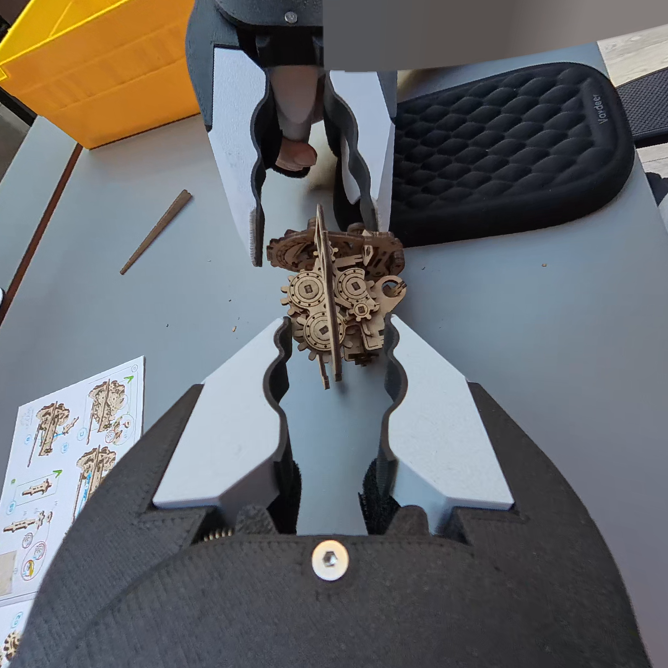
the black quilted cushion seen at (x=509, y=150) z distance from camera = 19.7 centimeters
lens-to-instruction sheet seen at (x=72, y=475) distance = 23.4 centimeters
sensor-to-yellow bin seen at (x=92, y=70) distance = 33.6 centimeters
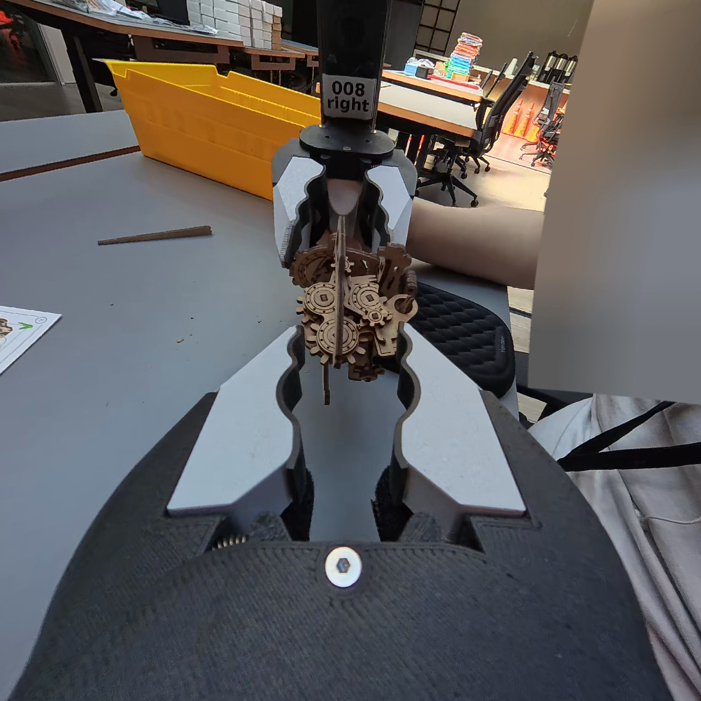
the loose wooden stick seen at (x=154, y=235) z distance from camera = 31.8 centimeters
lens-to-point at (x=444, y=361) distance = 10.6 centimeters
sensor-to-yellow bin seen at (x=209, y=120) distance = 39.0 centimeters
